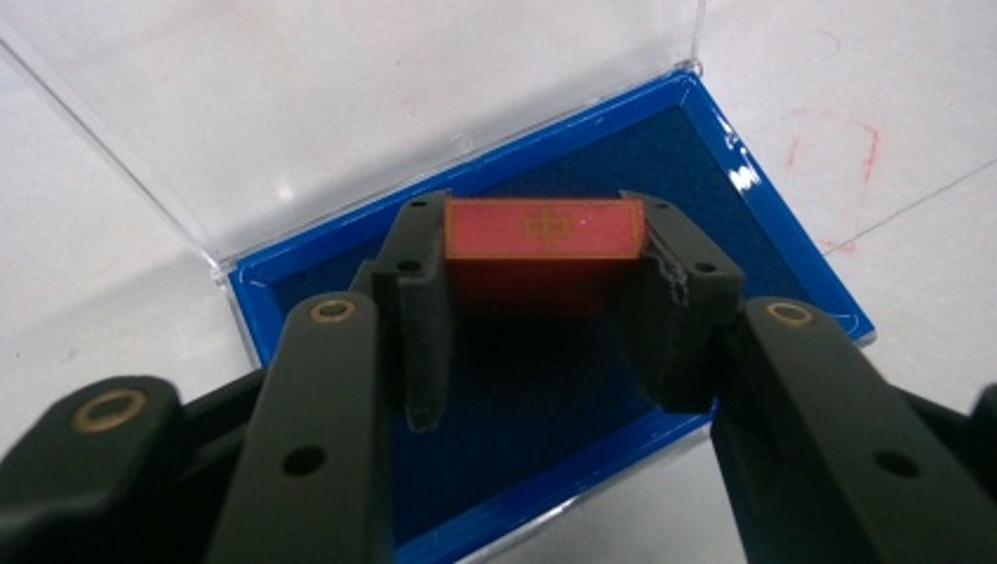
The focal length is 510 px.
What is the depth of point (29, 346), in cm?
13.0
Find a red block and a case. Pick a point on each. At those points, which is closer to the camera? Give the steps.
Red block: at (542, 252), depth ≈ 9.3 cm
Case: at (280, 113), depth ≈ 15.1 cm
Depths: 9.3 < 15.1
Closer: red block
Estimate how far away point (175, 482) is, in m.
0.060
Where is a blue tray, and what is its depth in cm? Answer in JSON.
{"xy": [551, 421], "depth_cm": 11.3}
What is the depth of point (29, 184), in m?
0.143
